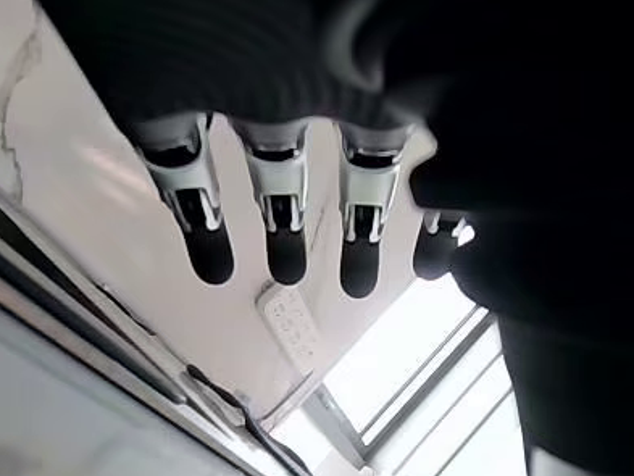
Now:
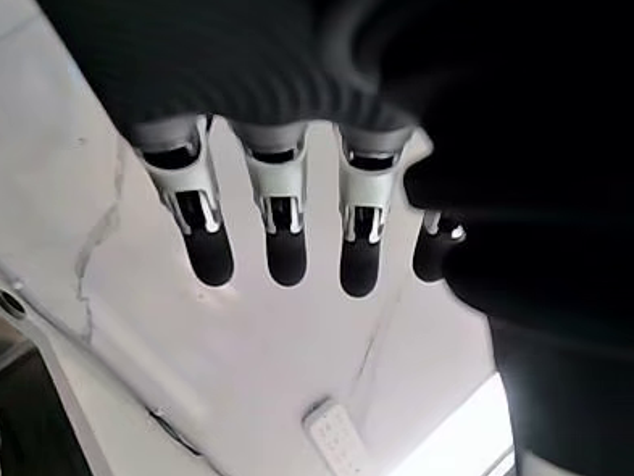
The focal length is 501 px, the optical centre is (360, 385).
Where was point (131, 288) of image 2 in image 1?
[62, 138]
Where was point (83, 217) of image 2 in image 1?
out of view
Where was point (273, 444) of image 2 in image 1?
[227, 325]
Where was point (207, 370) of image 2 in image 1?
[153, 241]
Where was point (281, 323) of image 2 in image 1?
[229, 191]
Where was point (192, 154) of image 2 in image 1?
on the gripper
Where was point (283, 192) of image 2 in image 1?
on the gripper
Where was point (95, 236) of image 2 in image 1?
[16, 71]
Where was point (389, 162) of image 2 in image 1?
on the gripper
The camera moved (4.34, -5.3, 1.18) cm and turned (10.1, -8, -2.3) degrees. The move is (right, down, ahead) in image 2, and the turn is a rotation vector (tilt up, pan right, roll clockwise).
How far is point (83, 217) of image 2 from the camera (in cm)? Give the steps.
In image 1: out of view, so can't triangulate
Depth ~ 51.6 cm
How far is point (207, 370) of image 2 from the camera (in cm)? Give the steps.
In image 1: (153, 241)
Lens distortion: small
With the camera's turn undone = (153, 241) rotated by (-10.1, 8, 2.3) degrees = (240, 331)
Parallax in y = 331 - 370 = -39 px
Pixels from centre = 331 - 385 = -54 px
Depth = (focal length * move down - pixels from centre * move ahead) / parallax = (501 * (-5.3) - (-54) * 1.18) / (-39) = (-2655.3 - (-63.72)) / (-39) = -2591.58 / (-39) = 66.5 cm
